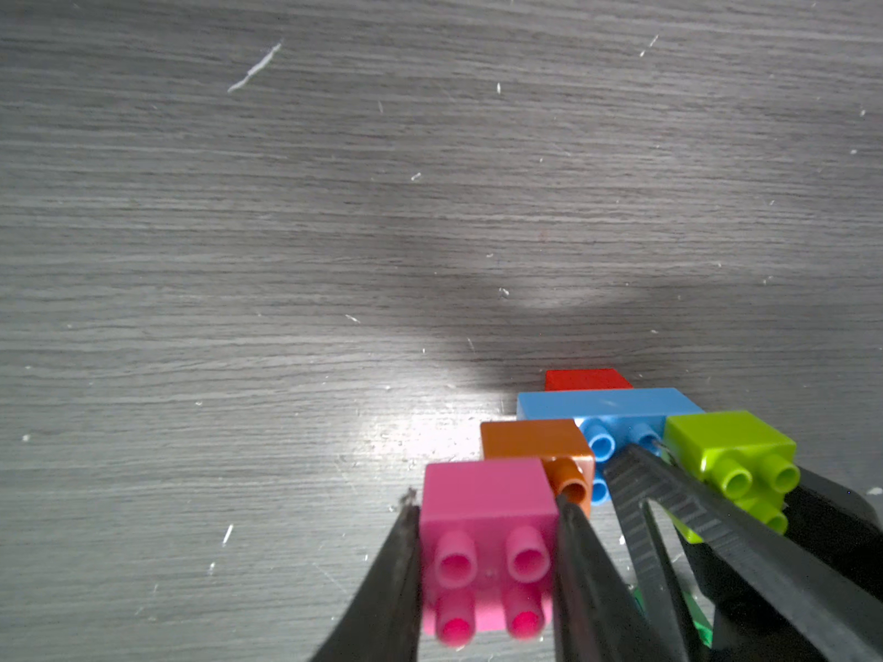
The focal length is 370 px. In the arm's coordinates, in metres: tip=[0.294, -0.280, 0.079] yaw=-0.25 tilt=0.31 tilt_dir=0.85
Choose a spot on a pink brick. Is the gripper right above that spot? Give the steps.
Pink brick: at (489, 551)
Where the gripper would land: (485, 527)
Offset right in the picture ≈ -0.001 m
Offset up in the picture ≈ 0.008 m (as if seen from straight overhead; perspective puts the point's pixel below the landing spot)
Picture right, in the arm's axes = (cos(yaw), sin(yaw)) = (cos(-0.25), sin(-0.25)) = (0.969, -0.247)
Picture up, in the arm's axes = (-sin(yaw), cos(yaw)) = (0.247, 0.969)
Move = offset right × picture right + offset up × picture up = -0.001 × (0.969, -0.247) + 0.008 × (0.247, 0.969) = (0.001, 0.008) m
Target = tip + move = (0.294, -0.280) + (0.001, 0.008) = (0.295, -0.272) m
Distance to move = √(0.001² + 0.008²) = 0.008 m
Lined up (within 0.02 m)? 0.008 < 0.02, so yes
